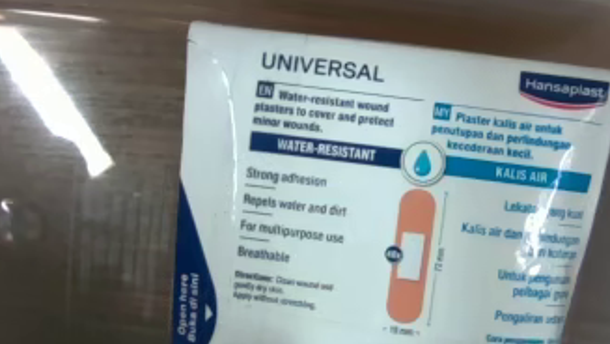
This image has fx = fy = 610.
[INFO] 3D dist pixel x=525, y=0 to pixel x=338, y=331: 9.2 cm
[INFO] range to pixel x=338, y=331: 11.2 cm
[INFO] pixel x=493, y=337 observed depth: 11.0 cm
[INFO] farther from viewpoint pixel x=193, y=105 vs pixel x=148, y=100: Pixel x=148, y=100
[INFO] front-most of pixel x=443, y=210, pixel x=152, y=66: Pixel x=443, y=210
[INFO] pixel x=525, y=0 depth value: 14.6 cm
